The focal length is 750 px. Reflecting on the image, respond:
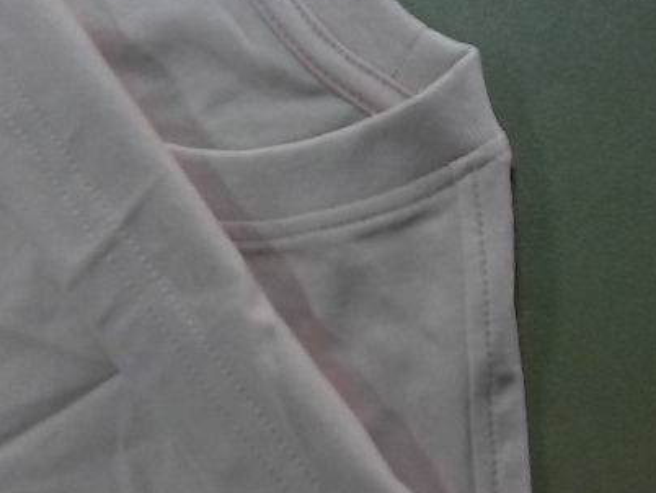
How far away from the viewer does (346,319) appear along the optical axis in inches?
6.58

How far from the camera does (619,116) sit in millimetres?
156

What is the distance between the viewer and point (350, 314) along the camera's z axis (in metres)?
0.167

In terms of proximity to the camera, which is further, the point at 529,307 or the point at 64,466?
the point at 64,466

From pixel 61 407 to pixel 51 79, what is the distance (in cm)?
7.6

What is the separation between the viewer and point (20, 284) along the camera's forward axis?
184mm

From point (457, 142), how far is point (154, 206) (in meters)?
0.070

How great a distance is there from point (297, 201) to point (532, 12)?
0.067 m

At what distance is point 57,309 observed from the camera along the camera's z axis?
0.182 metres

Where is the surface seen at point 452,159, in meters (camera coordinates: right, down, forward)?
(0.027, -0.019, 0.162)

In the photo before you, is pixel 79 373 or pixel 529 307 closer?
pixel 529 307

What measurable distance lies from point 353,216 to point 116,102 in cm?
6.0

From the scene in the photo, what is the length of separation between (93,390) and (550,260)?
10.7 cm

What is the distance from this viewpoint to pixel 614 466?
0.153 meters

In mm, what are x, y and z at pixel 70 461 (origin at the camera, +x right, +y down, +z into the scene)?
(-58, 49, 180)

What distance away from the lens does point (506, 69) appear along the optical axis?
162 millimetres

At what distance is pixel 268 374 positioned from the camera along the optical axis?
17.0 cm

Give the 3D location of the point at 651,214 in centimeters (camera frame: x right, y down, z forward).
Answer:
(6.8, -0.7, 15.4)

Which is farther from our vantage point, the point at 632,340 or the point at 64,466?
the point at 64,466

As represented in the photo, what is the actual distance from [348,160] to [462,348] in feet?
0.158

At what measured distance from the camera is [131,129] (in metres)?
0.173
